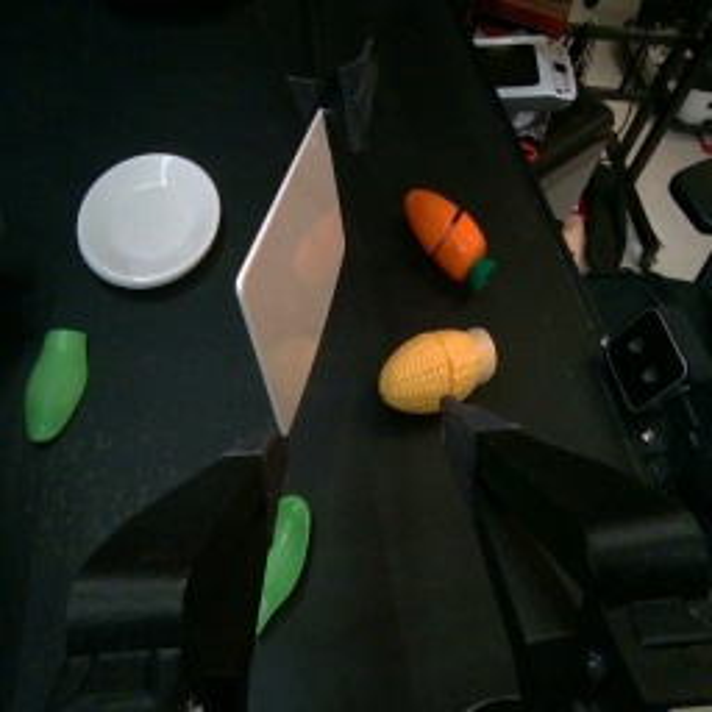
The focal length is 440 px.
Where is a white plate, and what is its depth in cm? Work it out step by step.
Pixel: (146, 221)
Edge pixels: (79, 221), (218, 221)
Size in the image = 218 - 79 = 139 px
Physical size: about 9.9 cm
Depth = focal length * physical size / size in the image = 440 * 9.9 / 139 = 31.3 cm
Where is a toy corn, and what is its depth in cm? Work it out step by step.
Pixel: (429, 368)
Edge pixels: (383, 392), (492, 344)
Size in the image = sqrt((492 - 383)^2 + (392 - 344)^2) = 119 px
Physical size: about 7.9 cm
Depth = focal length * physical size / size in the image = 440 * 7.9 / 119 = 29.2 cm
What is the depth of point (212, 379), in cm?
29.2
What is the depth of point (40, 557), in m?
0.238
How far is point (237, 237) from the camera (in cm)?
34.2
